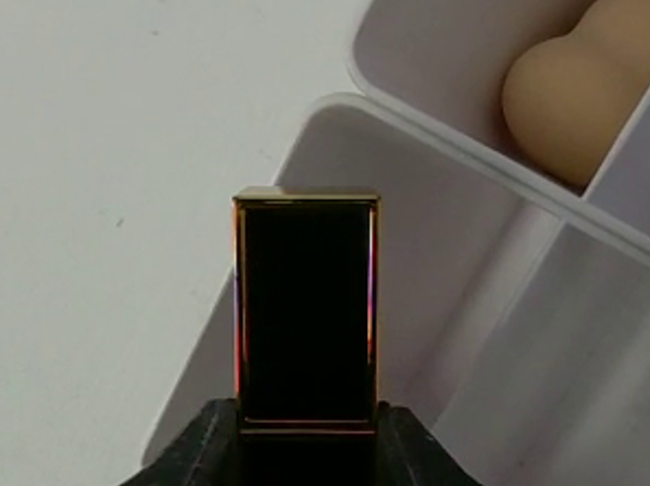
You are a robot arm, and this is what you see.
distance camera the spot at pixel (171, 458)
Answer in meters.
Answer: Around 0.114 m.
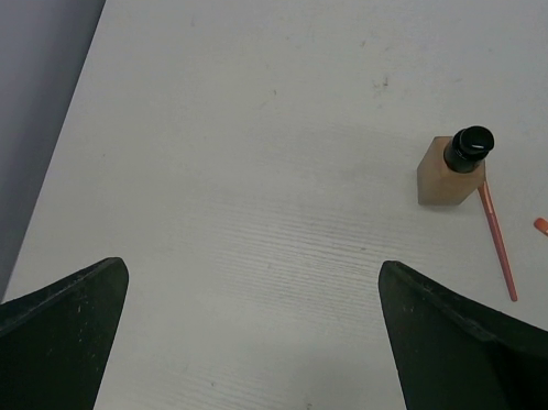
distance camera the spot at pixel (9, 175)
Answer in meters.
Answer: Around 0.398 m.
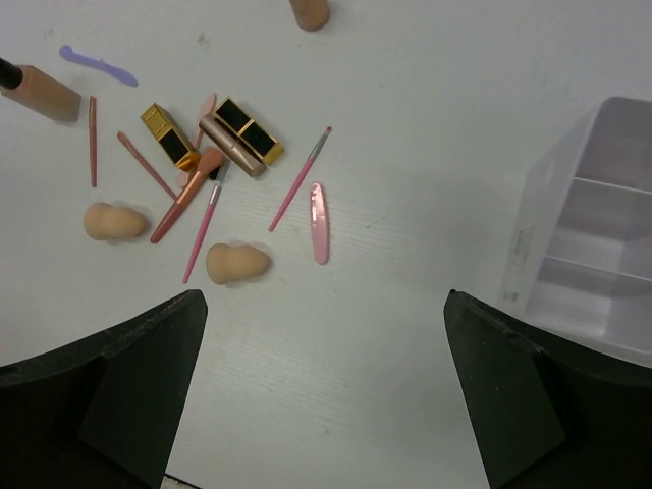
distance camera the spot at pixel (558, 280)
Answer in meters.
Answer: Around 0.346 m.
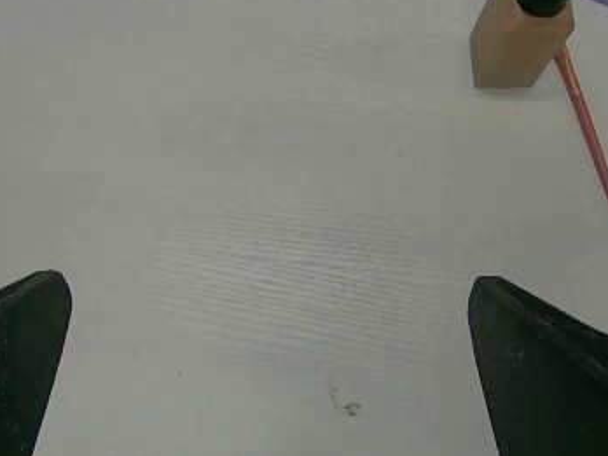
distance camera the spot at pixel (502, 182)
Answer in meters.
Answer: Around 0.350 m.
